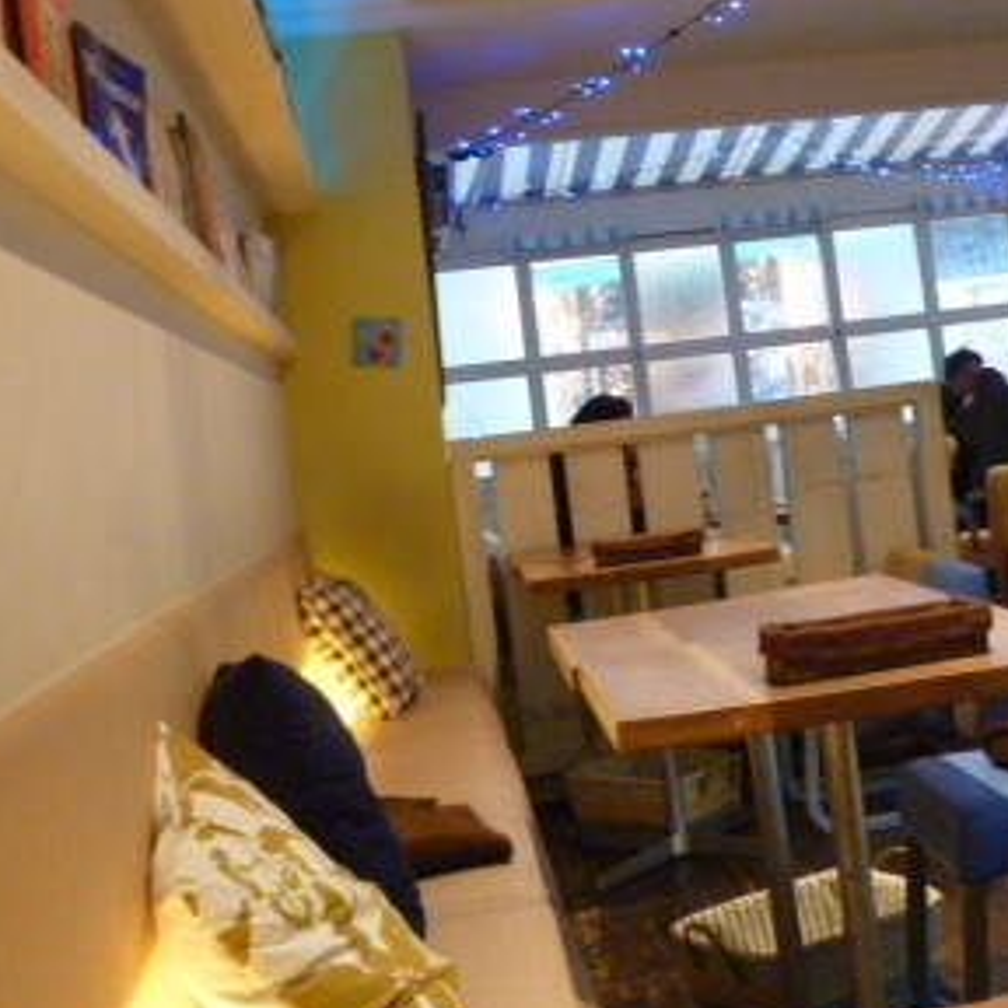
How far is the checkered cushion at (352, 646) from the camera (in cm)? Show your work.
Opposite edges: (303, 584), (405, 713)
Physical size ~ 39.4 cm
Apparent size = sqrt((405 - 303)**2 + (713 - 584)**2) = 164 px
Focal length ~ 1620 px
Distance from the camera = focal length * physical size / apparent size = 1620 * 39.4 / 164 = 389.2 cm
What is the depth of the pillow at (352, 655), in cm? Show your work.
Opposite edges: (304, 582), (404, 714)
Physical size ~ 39.7 cm
Apparent size = sqrt((404 - 304)**2 + (714 - 582)**2) = 166 px
Distance from the camera = focal length * physical size / apparent size = 1620 * 39.7 / 166 = 387.4 cm
